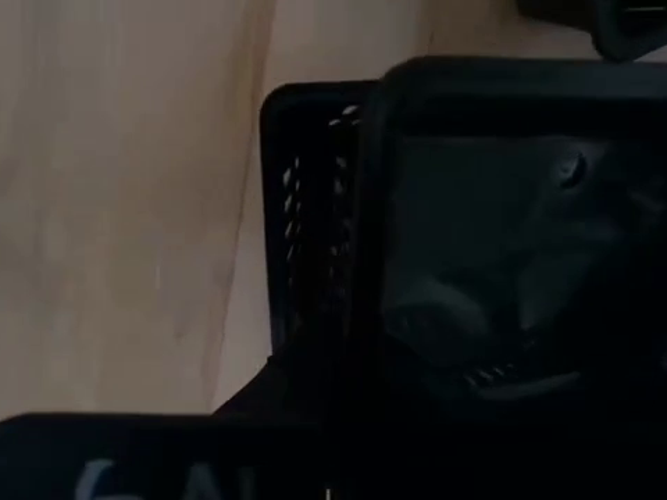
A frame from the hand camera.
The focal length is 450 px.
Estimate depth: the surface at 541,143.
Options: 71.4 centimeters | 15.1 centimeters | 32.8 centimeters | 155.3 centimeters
15.1 centimeters
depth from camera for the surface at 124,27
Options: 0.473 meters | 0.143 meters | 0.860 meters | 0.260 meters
0.143 meters
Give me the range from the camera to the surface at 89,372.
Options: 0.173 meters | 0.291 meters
0.173 meters
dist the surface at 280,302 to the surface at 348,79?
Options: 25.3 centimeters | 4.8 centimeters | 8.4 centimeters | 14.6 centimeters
8.4 centimeters
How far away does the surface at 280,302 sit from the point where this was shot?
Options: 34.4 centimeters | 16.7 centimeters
16.7 centimeters
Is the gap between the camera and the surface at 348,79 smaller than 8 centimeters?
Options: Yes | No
No
